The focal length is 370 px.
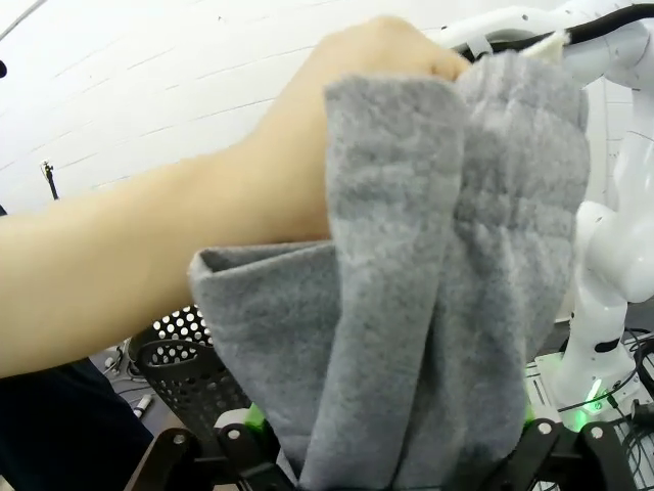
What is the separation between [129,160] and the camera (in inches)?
72.33

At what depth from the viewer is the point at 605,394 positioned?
554 millimetres

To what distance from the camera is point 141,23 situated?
1563 millimetres

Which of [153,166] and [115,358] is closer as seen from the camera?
[153,166]

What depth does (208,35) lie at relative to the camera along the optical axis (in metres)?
1.573

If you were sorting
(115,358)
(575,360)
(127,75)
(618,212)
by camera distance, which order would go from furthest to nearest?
1. (115,358)
2. (127,75)
3. (575,360)
4. (618,212)

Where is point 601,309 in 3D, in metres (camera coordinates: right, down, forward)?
(0.480, 0.102, 0.514)

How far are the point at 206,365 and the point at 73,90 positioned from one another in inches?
86.44

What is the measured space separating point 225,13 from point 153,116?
2.153 feet

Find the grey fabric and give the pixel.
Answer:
[409, 308]

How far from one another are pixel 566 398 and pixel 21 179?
3170 mm

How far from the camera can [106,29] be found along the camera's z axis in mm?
1580

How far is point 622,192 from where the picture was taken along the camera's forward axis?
1.428 feet

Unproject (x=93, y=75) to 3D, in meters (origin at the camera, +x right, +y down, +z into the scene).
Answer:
(-1.365, -1.029, 1.691)

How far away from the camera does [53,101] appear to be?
1.770 meters

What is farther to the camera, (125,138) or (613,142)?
(125,138)

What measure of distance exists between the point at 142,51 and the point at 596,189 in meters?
2.481

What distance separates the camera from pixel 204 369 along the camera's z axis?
0.468m
